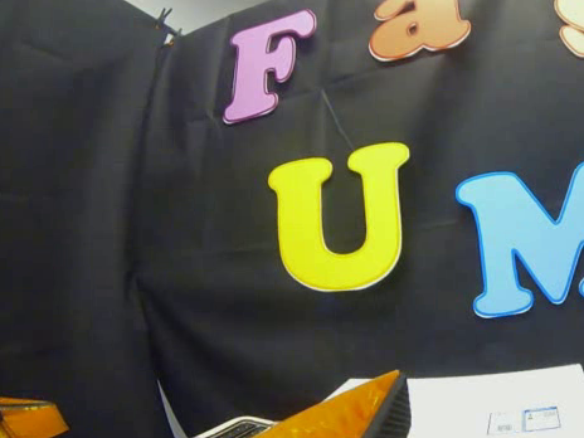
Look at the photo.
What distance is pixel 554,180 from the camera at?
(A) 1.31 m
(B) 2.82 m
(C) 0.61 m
(C)
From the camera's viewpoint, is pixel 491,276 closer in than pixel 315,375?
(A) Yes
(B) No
(A)
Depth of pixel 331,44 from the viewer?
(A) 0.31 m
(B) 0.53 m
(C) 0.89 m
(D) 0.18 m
(C)
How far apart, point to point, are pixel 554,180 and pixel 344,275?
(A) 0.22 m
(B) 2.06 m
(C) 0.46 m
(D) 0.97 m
(C)
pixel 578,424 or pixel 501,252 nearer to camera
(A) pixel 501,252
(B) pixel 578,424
(B)
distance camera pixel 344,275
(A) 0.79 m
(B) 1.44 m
(A)
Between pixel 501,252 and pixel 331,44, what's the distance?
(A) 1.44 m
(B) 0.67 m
(B)
